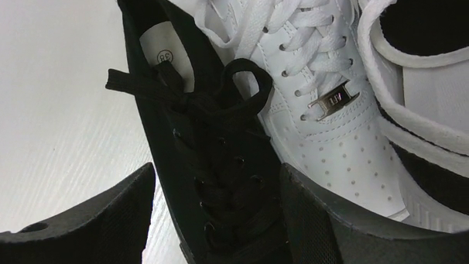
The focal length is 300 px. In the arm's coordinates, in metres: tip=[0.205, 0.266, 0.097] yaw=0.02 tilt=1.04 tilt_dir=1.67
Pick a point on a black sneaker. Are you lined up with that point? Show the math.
Black sneaker: at (217, 162)
Spot straight below the gripper: (224, 172)
Error right in the image ≈ -0.005 m
Error up in the image ≈ 0.006 m
Image right, in the arm's axes = (cos(yaw), sin(yaw)) = (cos(0.02), sin(0.02)) = (1.000, 0.020)
Image up, in the arm's axes = (-sin(yaw), cos(yaw)) = (-0.020, 1.000)
Move = error right * image right + error up * image up = -0.005 * (1.000, 0.020) + 0.006 * (-0.020, 1.000) = (-0.005, 0.006) m
Target = tip + move = (0.205, 0.266) + (-0.005, 0.006) = (0.200, 0.272) m
Length of the move = sqrt((-0.005)^2 + 0.006^2) = 0.008 m
Lined up (within 0.02 m)? 0.008 < 0.02, so yes
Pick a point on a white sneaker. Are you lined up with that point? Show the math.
White sneaker: at (285, 15)
Spot straight below the gripper: (224, 172)
Error right in the image ≈ 0.037 m
Error up in the image ≈ 0.077 m
Image right, in the arm's axes = (cos(yaw), sin(yaw)) = (cos(0.02), sin(0.02)) = (1.000, 0.020)
Image up, in the arm's axes = (-sin(yaw), cos(yaw)) = (-0.020, 1.000)
Move = error right * image right + error up * image up = 0.037 * (1.000, 0.020) + 0.077 * (-0.020, 1.000) = (0.035, 0.078) m
Target = tip + move = (0.205, 0.266) + (0.035, 0.078) = (0.240, 0.344) m
Length of the move = sqrt(0.035^2 + 0.078^2) = 0.085 m
Lined up (within 0.02 m)? 0.085 >= 0.02, so no
